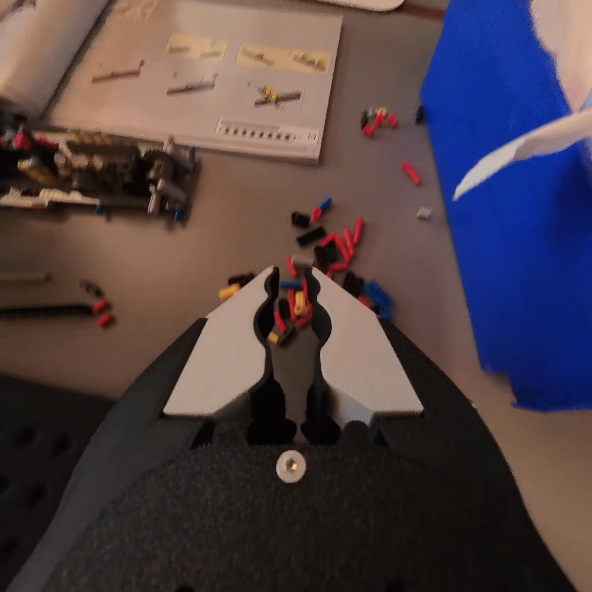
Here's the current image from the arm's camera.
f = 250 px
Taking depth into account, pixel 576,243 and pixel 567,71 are 8 cm apart.
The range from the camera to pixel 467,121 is 17 cm.
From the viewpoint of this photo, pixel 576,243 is 10 cm away.
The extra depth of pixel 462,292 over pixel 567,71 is 8 cm.
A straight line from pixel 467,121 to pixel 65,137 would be 33 cm long.
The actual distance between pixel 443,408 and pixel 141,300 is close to 20 cm.
